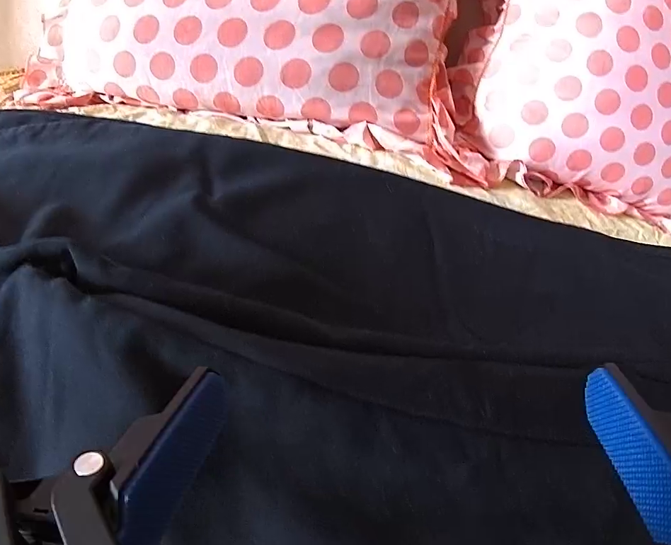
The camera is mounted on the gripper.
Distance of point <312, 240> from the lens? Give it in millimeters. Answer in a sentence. Point <312, 240> lies at roughly 272 mm from the camera.
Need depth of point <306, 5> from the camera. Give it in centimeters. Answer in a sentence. Looking through the camera, point <306, 5> is about 34 cm away.
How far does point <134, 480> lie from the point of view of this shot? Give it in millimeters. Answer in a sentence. In camera coordinates, point <134, 480> has a depth of 70 mm.
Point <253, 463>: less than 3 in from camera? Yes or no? No.
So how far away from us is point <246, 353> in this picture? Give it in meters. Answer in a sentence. Point <246, 353> has a depth from the camera of 0.16 m.
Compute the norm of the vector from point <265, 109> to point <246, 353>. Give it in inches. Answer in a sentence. As the crow flies, point <265, 109> to point <246, 353> is 12 in.
